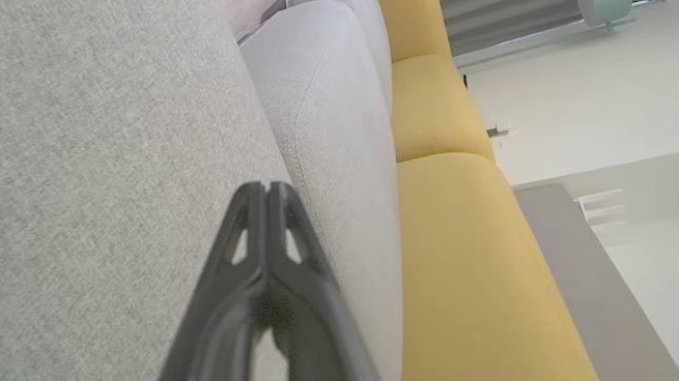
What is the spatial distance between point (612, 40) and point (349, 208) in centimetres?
294.8

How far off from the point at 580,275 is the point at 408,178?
1.813 ft

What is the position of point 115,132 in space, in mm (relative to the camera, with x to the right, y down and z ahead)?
(-88, -23, 189)

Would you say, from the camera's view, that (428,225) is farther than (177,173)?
Yes

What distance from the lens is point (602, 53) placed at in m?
2.961

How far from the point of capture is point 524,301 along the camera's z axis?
1107 mm

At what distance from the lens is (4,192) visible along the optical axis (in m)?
0.135

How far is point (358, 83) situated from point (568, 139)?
4.769 feet

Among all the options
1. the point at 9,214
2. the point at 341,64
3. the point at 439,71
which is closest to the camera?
the point at 9,214

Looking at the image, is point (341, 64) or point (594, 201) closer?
point (341, 64)

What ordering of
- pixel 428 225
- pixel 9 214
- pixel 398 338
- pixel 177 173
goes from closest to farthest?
pixel 9 214 < pixel 177 173 < pixel 398 338 < pixel 428 225

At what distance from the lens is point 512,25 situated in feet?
11.747

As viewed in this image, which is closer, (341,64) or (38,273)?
(38,273)

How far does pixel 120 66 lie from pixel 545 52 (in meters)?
3.407

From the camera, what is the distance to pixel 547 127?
236.6 cm

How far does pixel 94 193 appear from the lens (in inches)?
6.73

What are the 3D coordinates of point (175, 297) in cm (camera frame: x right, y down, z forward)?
(-6.8, 4.5, 20.7)

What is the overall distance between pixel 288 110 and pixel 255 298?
0.622 metres

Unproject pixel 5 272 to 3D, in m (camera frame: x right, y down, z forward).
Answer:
(-0.093, 0.024, 0.131)

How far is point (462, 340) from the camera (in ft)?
3.403

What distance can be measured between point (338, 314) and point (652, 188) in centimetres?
224.6

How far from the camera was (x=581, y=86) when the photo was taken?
2658 millimetres

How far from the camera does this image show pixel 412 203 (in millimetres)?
1532
